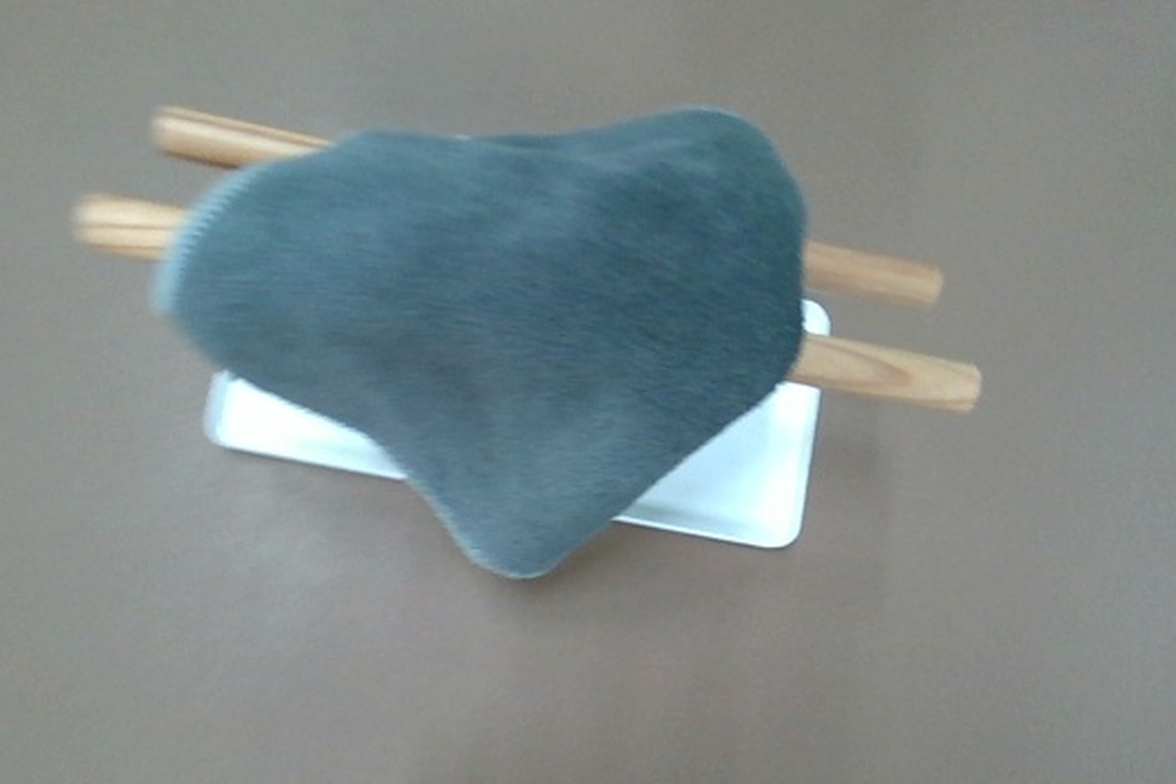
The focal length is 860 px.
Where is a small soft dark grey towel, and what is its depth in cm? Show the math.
Position in the image: (539, 315)
Opposite edges: (348, 140), (723, 426)
Apparent span = √((723 − 348)² + (426 − 140)²) = 472 px
Physical span ≈ 10.5 cm
Distance = focal length × physical span ÷ apparent span = 860 × 10.5 ÷ 472 = 19.1 cm
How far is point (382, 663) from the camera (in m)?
0.331
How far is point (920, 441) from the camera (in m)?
0.354
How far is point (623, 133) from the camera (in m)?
0.190
